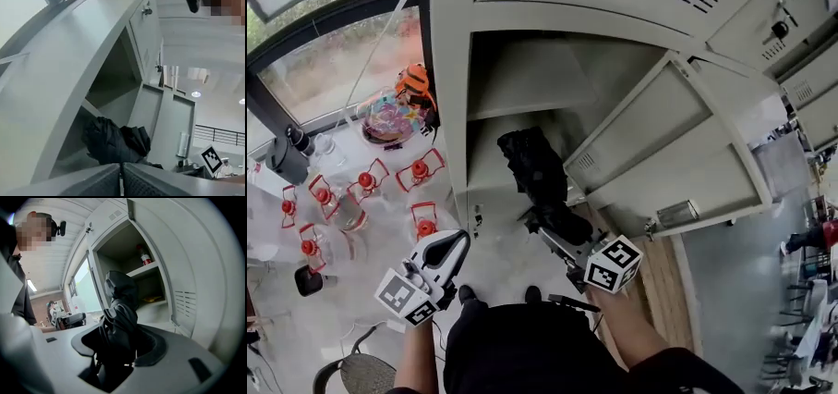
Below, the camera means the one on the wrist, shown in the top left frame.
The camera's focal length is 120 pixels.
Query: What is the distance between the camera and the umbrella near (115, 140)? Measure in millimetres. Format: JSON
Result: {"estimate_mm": 230}
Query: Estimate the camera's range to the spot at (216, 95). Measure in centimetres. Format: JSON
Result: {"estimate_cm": 494.0}
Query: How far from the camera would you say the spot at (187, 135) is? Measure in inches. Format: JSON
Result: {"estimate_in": 16.5}
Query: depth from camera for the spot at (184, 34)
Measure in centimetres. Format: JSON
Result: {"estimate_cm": 169.9}
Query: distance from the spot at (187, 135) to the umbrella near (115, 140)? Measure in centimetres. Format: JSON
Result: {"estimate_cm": 33.2}
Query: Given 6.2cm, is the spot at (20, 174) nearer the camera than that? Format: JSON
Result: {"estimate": false}
